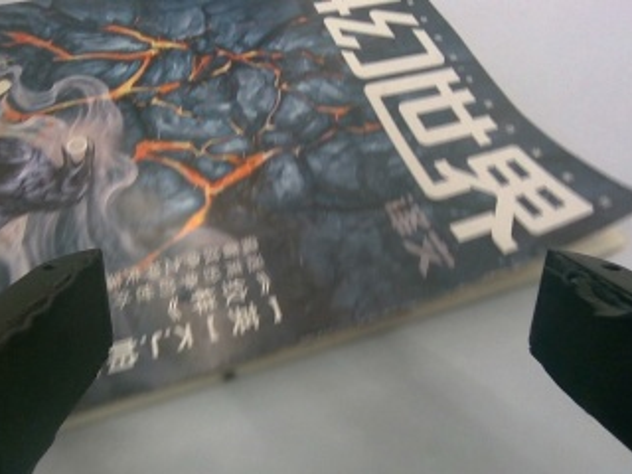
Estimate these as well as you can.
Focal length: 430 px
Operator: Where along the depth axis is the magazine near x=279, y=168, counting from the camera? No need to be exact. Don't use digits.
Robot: Fourteen centimetres.
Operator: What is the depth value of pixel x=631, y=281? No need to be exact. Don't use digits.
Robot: Seven centimetres.
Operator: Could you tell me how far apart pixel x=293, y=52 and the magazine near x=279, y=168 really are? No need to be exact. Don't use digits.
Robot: Six centimetres.
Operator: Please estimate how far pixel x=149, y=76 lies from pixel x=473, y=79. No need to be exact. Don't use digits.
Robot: Thirteen centimetres.
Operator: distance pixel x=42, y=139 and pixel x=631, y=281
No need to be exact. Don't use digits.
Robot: Seventeen centimetres.
